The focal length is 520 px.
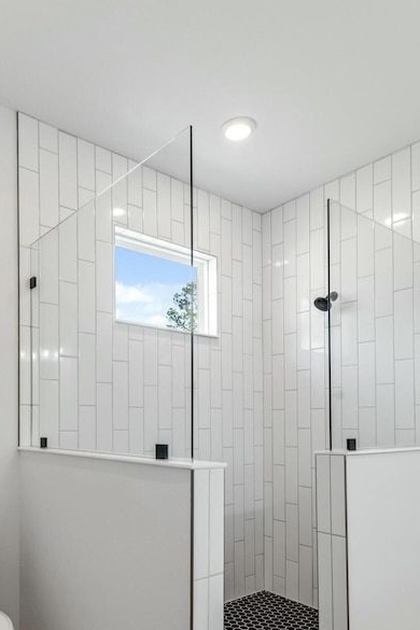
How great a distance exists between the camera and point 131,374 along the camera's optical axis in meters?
1.70

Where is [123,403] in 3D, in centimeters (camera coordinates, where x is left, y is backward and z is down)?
(30, -176, 31)

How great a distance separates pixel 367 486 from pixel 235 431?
1377mm

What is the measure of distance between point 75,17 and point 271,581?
10.5 feet

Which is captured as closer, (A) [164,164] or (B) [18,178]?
(A) [164,164]

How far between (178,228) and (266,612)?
7.75ft

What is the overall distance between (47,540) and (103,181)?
1.87 meters

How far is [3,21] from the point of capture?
80.3 inches

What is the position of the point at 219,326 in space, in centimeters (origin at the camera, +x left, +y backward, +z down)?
(-5, -331, 9)

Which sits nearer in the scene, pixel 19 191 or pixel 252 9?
pixel 252 9

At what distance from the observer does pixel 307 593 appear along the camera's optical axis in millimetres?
3002

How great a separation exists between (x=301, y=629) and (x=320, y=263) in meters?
2.10

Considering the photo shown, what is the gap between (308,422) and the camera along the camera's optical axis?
3.25 metres

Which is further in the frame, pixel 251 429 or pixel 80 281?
pixel 251 429

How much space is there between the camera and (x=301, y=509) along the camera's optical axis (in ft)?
10.4

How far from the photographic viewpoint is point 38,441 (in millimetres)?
2307

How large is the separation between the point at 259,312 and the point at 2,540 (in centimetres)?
215

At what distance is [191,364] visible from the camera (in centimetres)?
153

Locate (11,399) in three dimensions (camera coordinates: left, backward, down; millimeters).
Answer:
(939, -2381, 399)

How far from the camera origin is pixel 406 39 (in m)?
2.24

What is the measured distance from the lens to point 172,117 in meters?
2.68

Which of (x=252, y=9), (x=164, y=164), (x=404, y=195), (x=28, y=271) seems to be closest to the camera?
(x=164, y=164)

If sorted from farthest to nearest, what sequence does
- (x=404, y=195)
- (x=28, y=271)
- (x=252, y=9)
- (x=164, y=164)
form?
(x=404, y=195) → (x=28, y=271) → (x=252, y=9) → (x=164, y=164)
